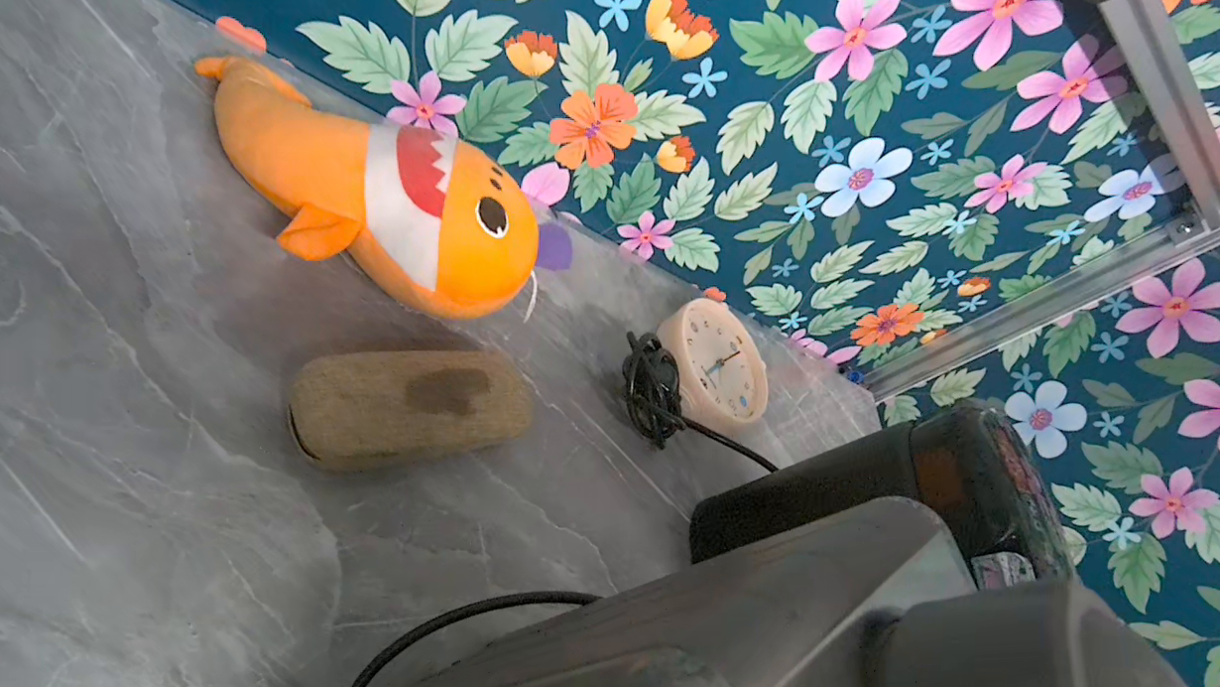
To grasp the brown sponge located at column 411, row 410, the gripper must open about 6 cm.
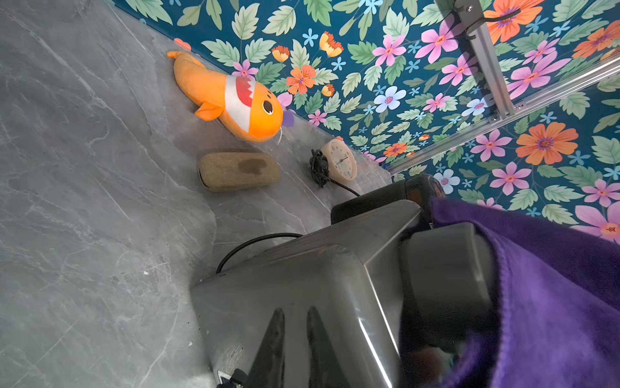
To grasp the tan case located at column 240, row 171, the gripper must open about 7 cm.
